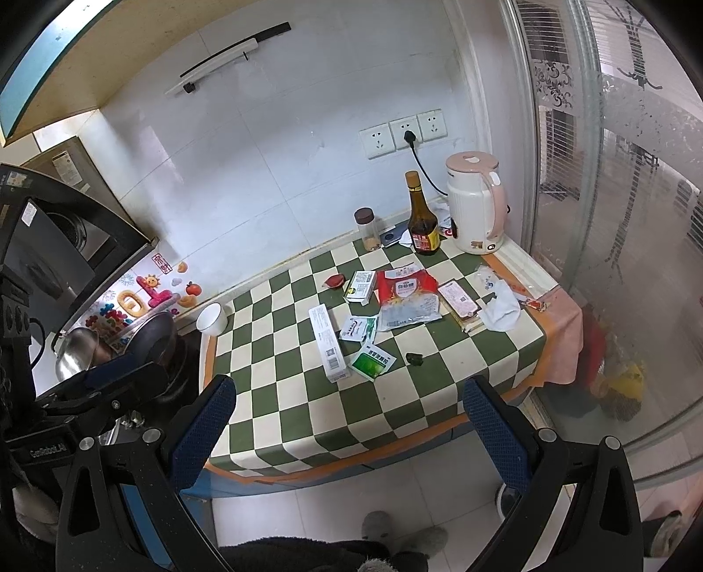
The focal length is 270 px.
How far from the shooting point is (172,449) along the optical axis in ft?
0.198

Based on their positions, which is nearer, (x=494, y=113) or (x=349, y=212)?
(x=494, y=113)

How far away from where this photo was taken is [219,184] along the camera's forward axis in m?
0.607

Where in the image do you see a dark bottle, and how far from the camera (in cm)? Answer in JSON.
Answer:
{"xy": [422, 225], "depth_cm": 62.9}

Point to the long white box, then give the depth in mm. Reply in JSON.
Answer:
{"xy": [328, 342], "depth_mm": 579}

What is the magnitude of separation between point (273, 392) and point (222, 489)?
2.733 feet

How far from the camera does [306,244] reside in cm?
80.9

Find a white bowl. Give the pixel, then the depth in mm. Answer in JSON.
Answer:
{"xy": [212, 318], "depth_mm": 771}

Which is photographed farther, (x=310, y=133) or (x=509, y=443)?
(x=310, y=133)

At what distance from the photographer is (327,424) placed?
48.5cm

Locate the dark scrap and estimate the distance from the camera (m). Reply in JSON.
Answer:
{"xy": [414, 359], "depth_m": 0.504}

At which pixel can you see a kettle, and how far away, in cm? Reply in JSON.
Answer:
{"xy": [477, 209], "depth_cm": 52.9}

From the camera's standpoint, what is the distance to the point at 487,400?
3.46 inches

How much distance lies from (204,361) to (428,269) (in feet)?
2.218

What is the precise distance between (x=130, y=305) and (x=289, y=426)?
77.0 centimetres

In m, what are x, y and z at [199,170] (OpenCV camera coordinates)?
(-0.384, -0.328, 0.563)

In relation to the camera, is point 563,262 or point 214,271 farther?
point 214,271

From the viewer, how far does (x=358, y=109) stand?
562 millimetres

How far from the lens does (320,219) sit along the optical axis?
0.761 meters

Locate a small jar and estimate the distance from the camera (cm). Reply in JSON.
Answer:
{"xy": [368, 230], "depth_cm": 73.1}

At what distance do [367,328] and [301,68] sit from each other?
0.636 metres

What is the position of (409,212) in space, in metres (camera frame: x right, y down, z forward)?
(0.186, -0.265, 0.797)

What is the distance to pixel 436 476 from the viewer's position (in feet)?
3.003
